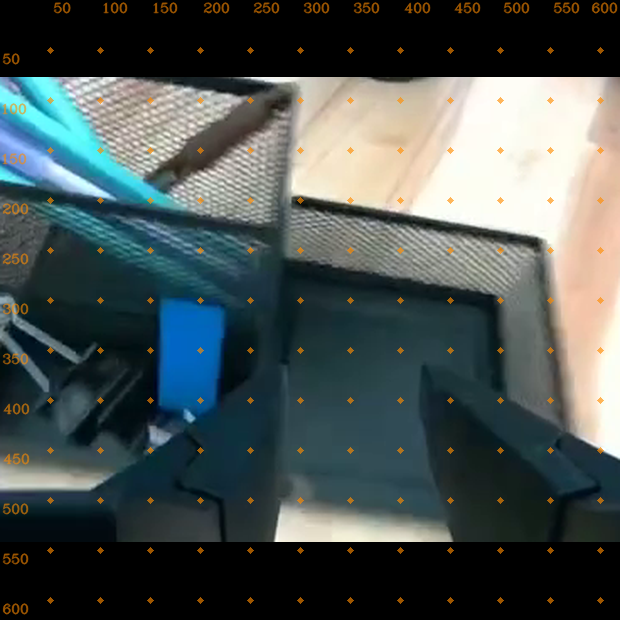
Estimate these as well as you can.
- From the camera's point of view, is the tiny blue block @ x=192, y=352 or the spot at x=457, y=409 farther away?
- the tiny blue block @ x=192, y=352
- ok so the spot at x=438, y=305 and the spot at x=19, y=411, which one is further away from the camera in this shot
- the spot at x=438, y=305
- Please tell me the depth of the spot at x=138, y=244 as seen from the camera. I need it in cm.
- around 15.0 cm
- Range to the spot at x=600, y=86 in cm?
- around 34.0 cm
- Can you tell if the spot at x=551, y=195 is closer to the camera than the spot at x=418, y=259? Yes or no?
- no
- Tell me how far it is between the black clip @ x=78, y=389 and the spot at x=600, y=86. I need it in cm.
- around 34.9 cm
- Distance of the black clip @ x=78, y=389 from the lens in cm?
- around 19.8 cm
